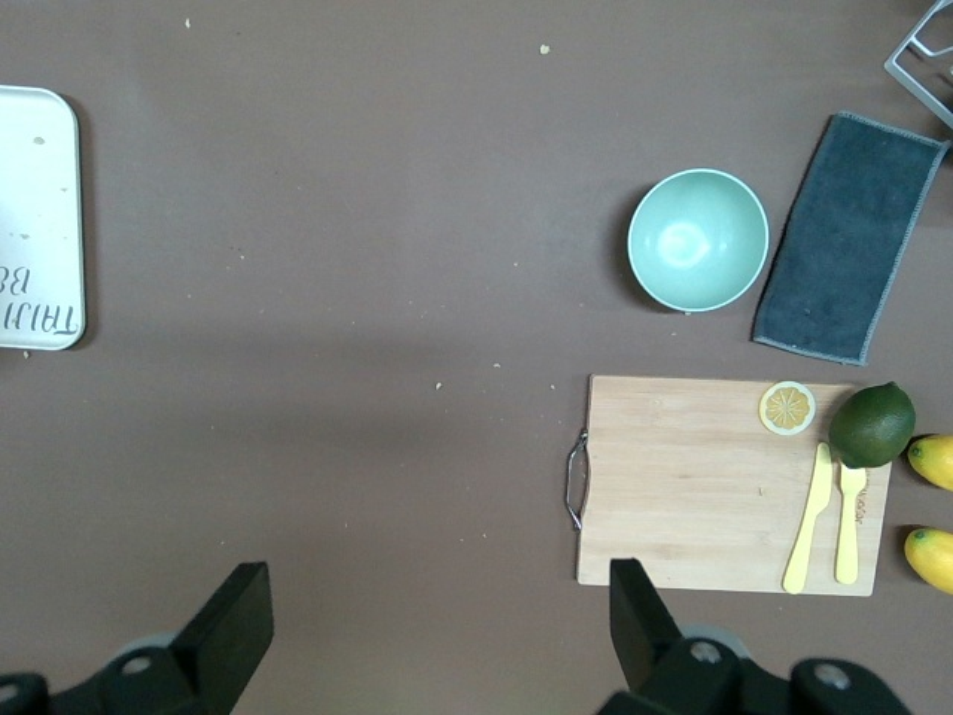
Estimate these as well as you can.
Prompt: Give me the width of the slice, please. [cm]
Response: 5.8

Prompt: What's the distance to the white plate from the camera position (cm)?
Response: 59.9

Prompt: Please report the distance between the lens and the slice. [cm]
Response: 60.3

